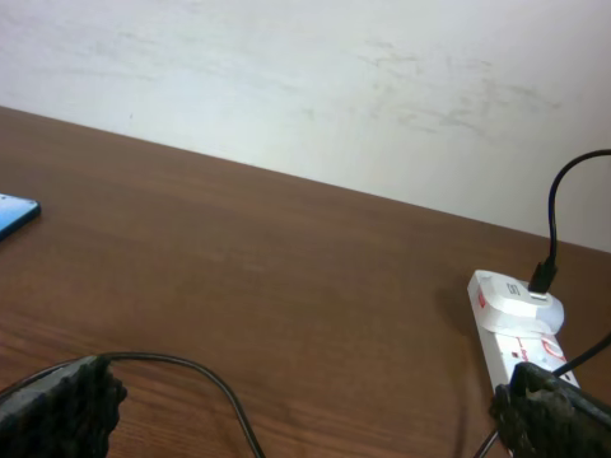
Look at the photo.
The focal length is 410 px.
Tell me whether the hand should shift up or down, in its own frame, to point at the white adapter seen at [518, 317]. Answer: down
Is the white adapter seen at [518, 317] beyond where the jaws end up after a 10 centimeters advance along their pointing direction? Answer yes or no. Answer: yes
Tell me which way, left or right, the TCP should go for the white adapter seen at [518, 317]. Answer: right
